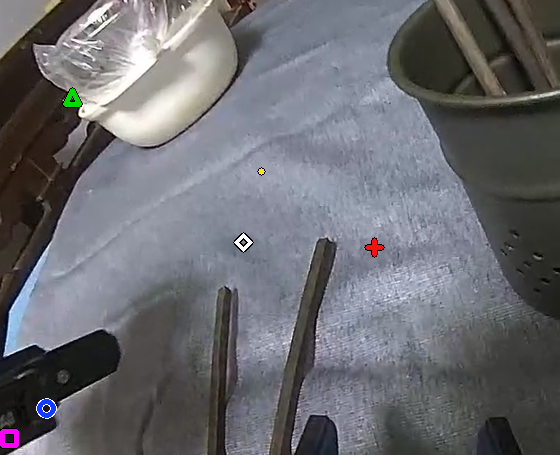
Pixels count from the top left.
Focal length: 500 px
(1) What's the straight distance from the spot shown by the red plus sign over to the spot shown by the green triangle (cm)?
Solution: 60.0 cm.
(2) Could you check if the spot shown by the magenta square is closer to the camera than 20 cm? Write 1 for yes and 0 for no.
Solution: 1
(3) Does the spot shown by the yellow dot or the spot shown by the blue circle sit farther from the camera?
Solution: The spot shown by the yellow dot.
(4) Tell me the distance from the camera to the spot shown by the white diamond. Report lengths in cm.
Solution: 29.9 cm.
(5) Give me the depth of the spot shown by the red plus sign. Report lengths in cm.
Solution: 23.1 cm.
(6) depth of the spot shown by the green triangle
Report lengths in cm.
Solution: 67.1 cm.
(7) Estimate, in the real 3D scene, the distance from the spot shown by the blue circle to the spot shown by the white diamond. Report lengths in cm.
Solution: 17.3 cm.
